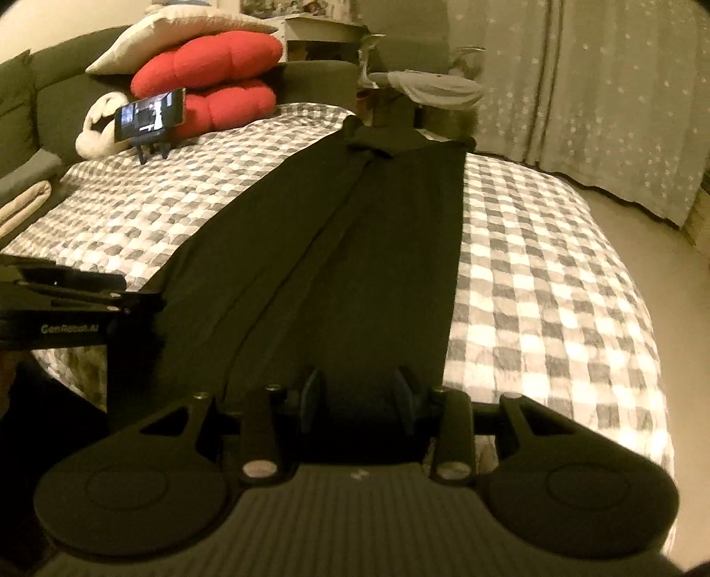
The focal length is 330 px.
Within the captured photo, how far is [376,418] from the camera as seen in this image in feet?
0.45

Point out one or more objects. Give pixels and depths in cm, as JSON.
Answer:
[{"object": "trousers", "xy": [355, 249], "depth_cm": 24.3}]

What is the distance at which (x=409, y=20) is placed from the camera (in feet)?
4.23

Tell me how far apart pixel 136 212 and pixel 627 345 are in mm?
480

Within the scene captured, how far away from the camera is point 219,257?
23.6cm

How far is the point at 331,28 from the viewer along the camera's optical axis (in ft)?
3.94

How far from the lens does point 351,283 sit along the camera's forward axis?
0.703ft

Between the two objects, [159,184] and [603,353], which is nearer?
[603,353]

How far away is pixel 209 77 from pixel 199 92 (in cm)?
4.6

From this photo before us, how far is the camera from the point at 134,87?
19.68 inches

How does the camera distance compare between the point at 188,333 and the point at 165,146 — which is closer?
the point at 188,333

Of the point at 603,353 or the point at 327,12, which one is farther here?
the point at 327,12

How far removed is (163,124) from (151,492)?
63.5 centimetres

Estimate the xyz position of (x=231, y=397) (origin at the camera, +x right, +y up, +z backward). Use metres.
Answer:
(-0.059, -0.048, -0.142)

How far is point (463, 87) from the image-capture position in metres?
1.21

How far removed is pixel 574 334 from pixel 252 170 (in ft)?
1.30

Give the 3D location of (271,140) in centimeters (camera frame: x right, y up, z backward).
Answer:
(-13.6, 24.4, -47.4)

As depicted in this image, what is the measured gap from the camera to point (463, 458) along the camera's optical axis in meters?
0.06
